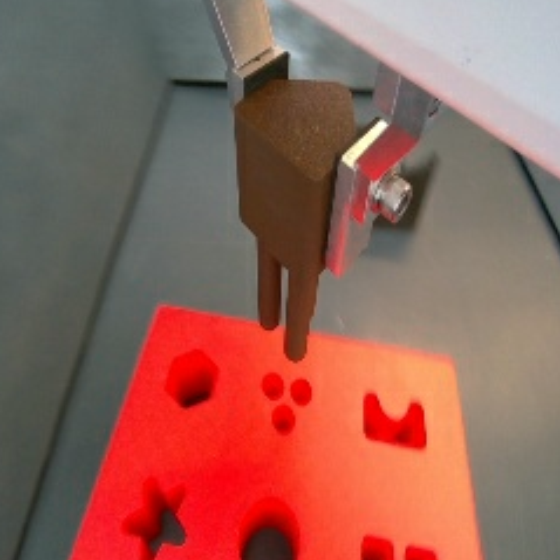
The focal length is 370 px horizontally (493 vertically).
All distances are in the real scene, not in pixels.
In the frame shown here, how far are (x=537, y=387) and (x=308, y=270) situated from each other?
30.3cm

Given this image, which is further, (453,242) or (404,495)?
(453,242)

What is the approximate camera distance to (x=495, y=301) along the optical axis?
1.223ft

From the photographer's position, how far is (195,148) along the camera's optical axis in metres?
0.479

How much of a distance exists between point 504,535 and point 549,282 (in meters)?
0.223

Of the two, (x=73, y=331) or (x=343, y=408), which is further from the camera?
(x=73, y=331)

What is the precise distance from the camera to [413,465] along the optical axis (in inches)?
9.28

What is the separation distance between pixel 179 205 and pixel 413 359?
284 mm

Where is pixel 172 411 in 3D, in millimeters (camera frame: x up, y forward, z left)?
(-67, 247, 73)

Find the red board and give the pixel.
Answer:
(336, 483)

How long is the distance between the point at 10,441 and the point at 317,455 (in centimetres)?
21.6

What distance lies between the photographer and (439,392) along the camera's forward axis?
262 mm

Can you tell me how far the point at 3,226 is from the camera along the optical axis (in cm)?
29.3

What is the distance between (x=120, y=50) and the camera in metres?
0.476

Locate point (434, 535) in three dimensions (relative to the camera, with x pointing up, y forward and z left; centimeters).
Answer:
(-11.3, 21.5, -9.1)

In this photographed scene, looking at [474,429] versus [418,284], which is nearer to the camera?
[474,429]

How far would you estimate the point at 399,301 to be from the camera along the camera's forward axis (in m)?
0.368

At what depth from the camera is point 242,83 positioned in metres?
0.124
